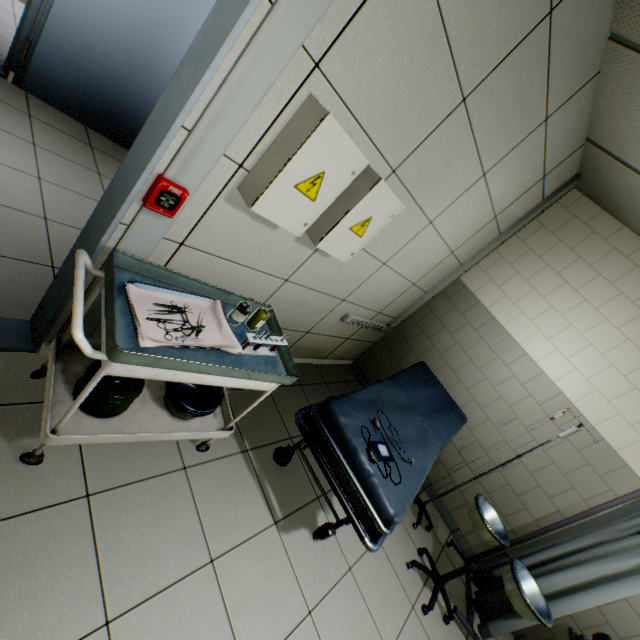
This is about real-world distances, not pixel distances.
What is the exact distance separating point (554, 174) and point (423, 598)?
3.87 metres

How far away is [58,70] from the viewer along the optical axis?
3.10 m

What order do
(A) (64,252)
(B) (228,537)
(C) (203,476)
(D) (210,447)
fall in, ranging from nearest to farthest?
1. (B) (228,537)
2. (C) (203,476)
3. (D) (210,447)
4. (A) (64,252)

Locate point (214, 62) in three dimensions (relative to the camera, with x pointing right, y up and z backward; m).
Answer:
(-0.36, 0.87, -1.08)

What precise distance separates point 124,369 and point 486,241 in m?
3.54

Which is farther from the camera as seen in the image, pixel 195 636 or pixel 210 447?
pixel 210 447

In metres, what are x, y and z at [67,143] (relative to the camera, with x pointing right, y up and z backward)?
(-2.46, 1.72, -3.12)

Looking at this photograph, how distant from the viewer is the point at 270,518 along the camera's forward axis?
209 cm

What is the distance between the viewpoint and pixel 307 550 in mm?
2135

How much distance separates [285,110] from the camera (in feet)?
4.33

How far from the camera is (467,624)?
8.74 ft

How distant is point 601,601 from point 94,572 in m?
3.17

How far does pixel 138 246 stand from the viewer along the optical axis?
147cm

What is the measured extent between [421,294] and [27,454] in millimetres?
3554

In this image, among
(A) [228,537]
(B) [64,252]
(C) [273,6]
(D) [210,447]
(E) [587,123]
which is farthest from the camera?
(E) [587,123]

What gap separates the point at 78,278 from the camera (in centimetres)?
111

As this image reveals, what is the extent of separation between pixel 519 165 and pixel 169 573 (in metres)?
3.48

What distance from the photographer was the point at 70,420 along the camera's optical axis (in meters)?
1.40

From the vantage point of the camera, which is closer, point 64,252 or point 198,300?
point 198,300

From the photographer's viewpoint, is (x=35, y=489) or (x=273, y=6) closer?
(x=273, y=6)

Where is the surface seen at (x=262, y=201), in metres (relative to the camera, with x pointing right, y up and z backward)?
(-0.26, 0.53, -1.42)

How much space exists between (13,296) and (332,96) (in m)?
2.02

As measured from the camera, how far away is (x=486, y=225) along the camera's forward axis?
3123mm
